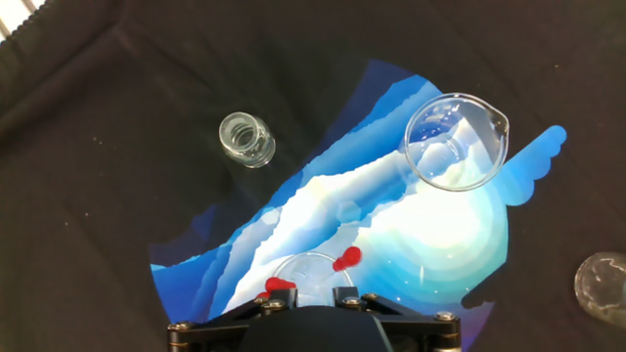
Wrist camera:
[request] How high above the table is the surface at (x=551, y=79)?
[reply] ~0 millimetres.
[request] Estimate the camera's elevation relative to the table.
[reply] ~456 millimetres.
